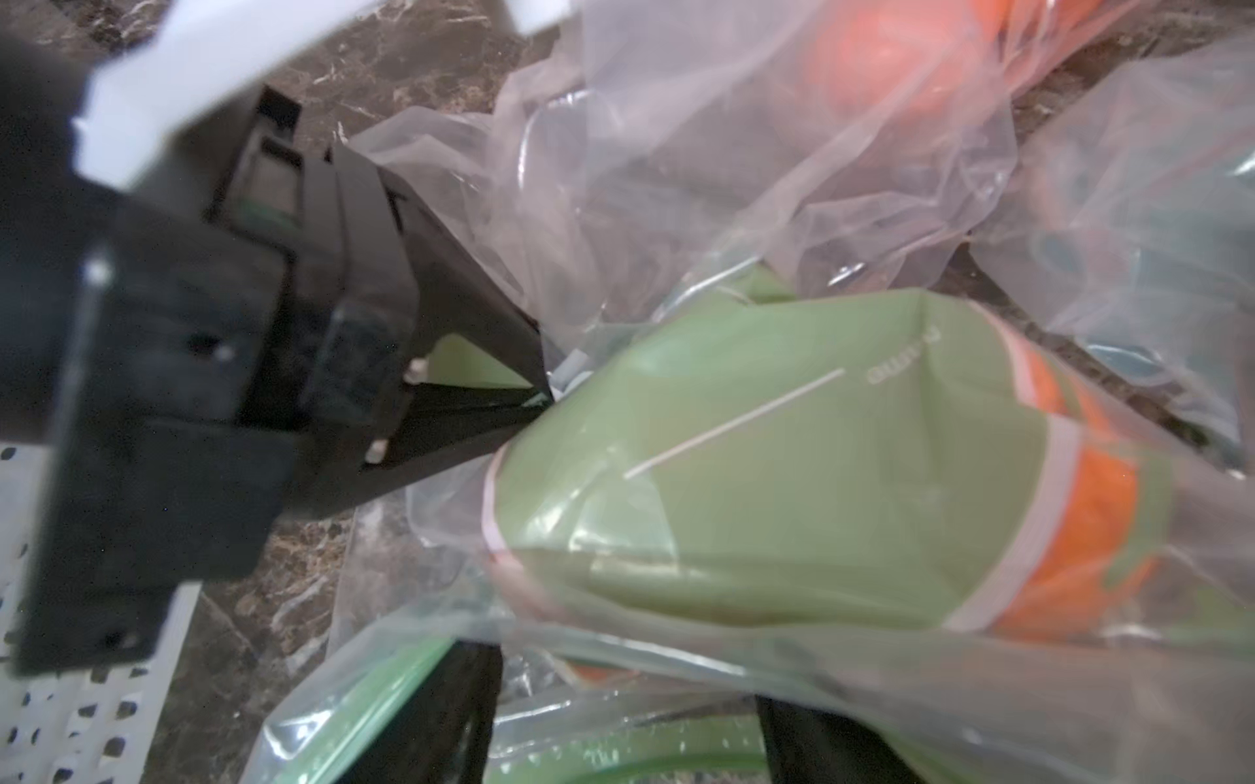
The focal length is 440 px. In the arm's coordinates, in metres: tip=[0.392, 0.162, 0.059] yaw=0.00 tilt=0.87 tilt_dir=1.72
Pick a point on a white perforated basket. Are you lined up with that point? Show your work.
White perforated basket: at (111, 703)
Where the gripper would land if lowered straight down: (652, 625)
Offset right in the image ≈ -0.180 m
Offset up in the image ≈ -0.026 m
Image right, in the arm's axes = (cos(yaw), sin(yaw)) = (cos(0.00), sin(0.00)) = (1.000, 0.000)
Image up, in the arm's axes = (-sin(yaw), cos(yaw)) = (0.000, 1.000)
Move = offset right · image right + offset up · image up = -0.180 · (1.000, 0.000) + (-0.026) · (0.000, 1.000) = (-0.180, -0.026) m
Goal = tip + move = (0.392, 0.162) + (-0.180, -0.026) = (0.212, 0.136) m
Distance to move = √((-0.180)² + (-0.026)²) = 0.182 m
Lined up (within 0.02 m)? 0.182 ≥ 0.02, so no
